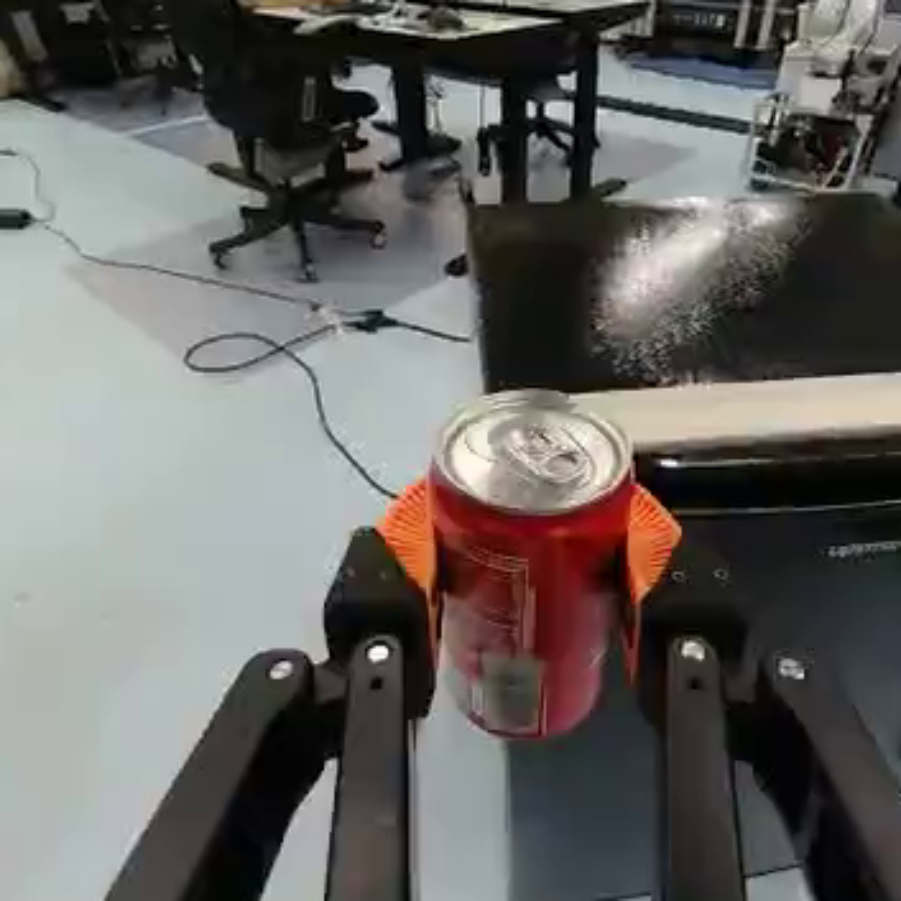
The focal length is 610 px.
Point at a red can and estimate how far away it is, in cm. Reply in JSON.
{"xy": [519, 598], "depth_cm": 16.8}
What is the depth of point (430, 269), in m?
2.268
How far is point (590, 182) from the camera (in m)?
2.756
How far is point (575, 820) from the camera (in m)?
0.638
